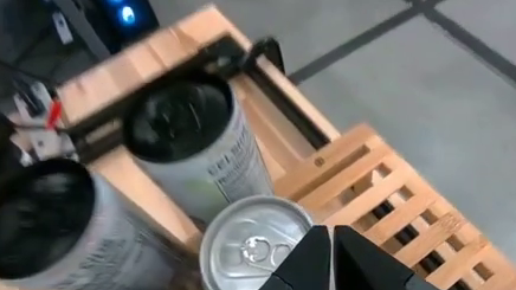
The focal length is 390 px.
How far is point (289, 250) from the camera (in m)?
0.174
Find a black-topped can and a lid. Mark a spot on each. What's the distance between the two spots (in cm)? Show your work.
Black-topped can: at (68, 242), depth: about 15.3 cm
Lid: at (175, 122), depth: about 17.4 cm
Offset in the image plane: about 6.2 cm
Depth offset = 17.4 - 15.3 = 2.1 cm
Distance = sqrt(offset in the image plane^2 + depth offset^2) = sqrt(6.2^2 + 2.1^2) = 6.5 cm
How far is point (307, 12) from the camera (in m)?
1.937
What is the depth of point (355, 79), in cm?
168.0
